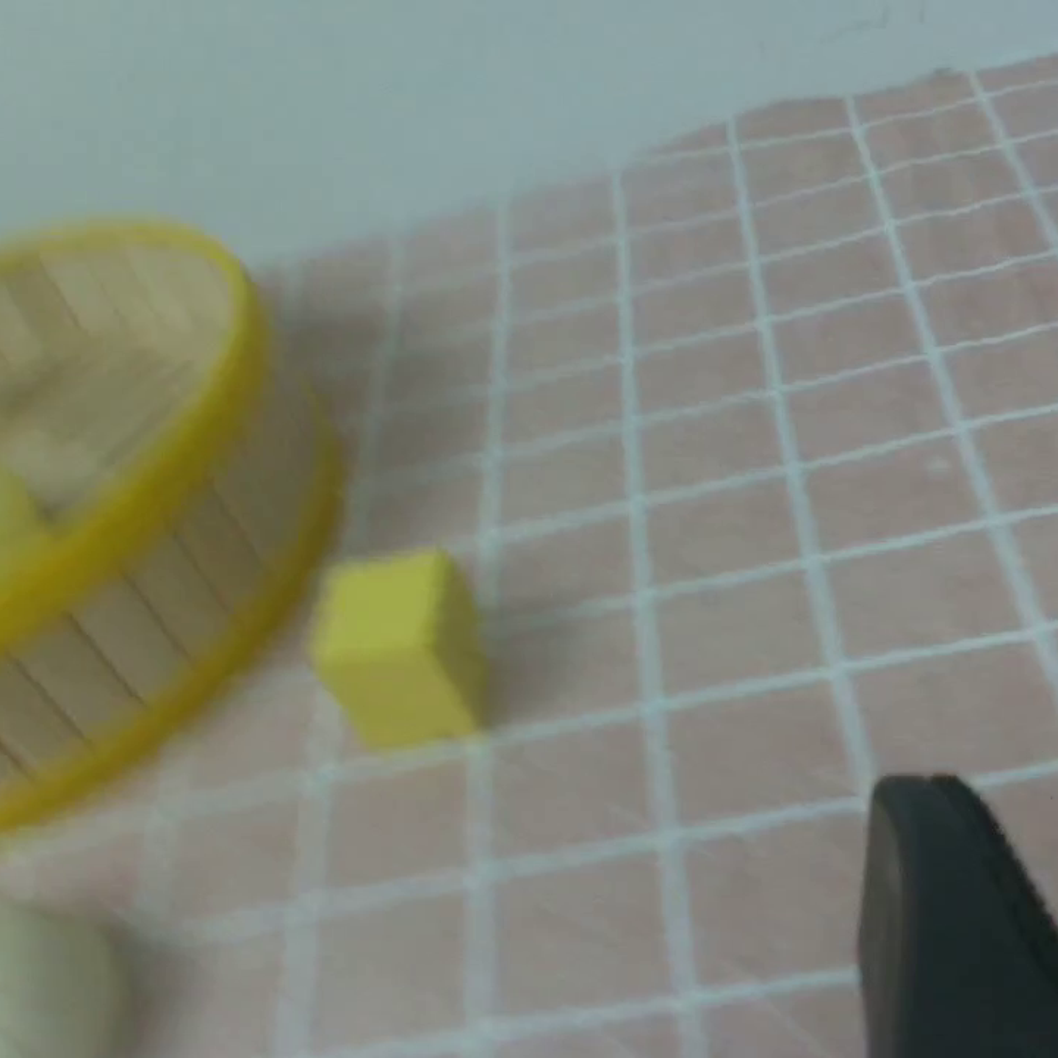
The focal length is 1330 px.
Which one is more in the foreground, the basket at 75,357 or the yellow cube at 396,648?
yellow cube

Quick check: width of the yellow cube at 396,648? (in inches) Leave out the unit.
1.7

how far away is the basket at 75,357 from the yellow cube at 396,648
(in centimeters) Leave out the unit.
22.0

